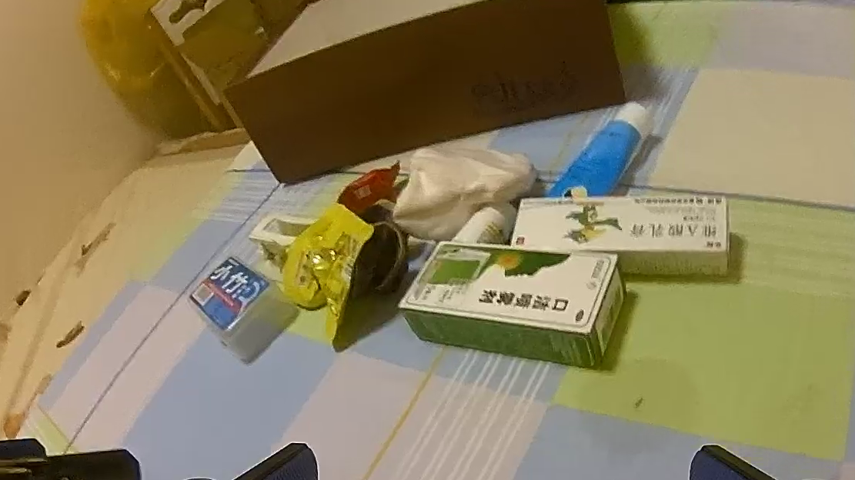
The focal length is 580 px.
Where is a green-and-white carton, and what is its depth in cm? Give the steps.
Pixel: (498, 298)
Endpoints: (415, 280), (618, 314)
Apparent size = sqrt((618 - 415)**2 + (314 - 280)**2) = 206 px
True size ~ 11.9 cm
Distance from the camera = focal length * true size / apparent size = 580 * 11.9 / 206 = 33.5 cm
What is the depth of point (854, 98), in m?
0.385
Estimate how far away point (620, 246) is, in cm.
31.6
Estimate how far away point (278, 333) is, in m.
0.393
